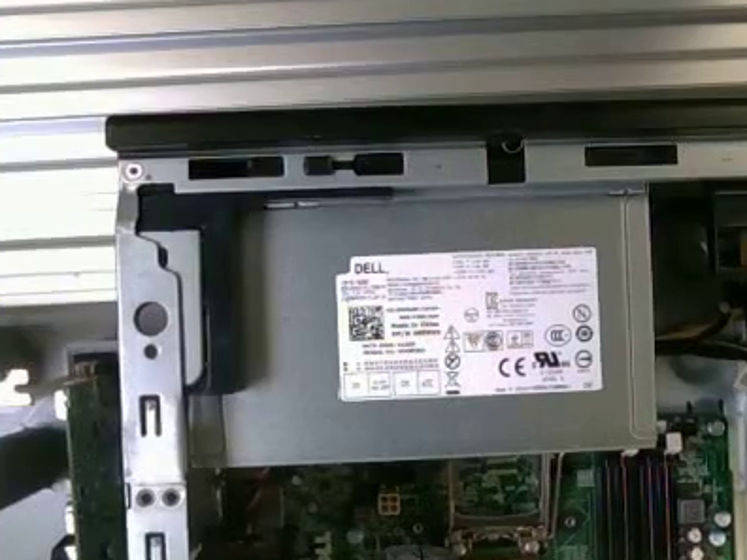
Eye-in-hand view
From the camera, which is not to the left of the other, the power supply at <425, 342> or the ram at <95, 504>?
the power supply
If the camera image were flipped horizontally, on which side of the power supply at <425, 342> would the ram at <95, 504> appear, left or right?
right
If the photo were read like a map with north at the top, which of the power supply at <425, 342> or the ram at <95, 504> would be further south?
the ram
